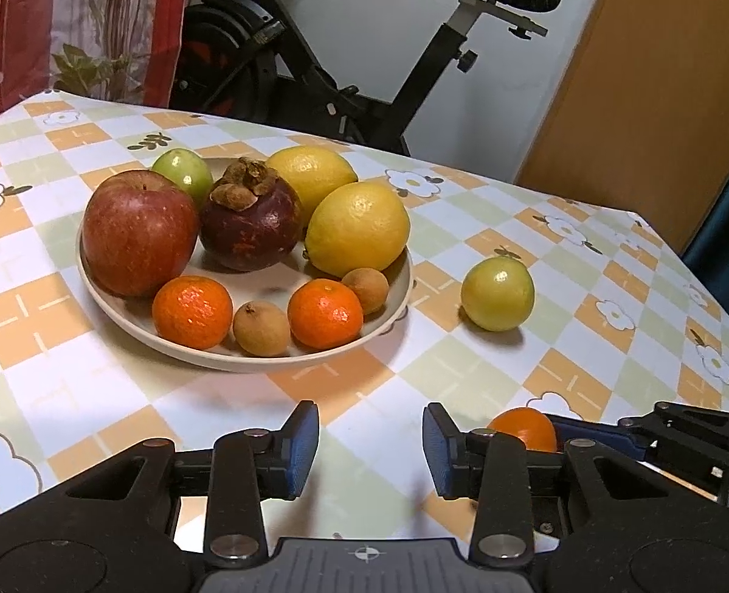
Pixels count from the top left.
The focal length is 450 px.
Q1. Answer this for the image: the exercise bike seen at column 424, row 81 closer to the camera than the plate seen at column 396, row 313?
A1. nope

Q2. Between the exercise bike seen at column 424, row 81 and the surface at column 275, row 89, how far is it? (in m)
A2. 0.390 meters

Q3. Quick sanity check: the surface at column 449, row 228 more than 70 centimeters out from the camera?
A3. nope

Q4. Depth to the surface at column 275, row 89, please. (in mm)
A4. 1059 millimeters

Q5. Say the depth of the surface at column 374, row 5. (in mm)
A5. 1091 millimeters

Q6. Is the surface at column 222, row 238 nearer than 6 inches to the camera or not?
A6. nope

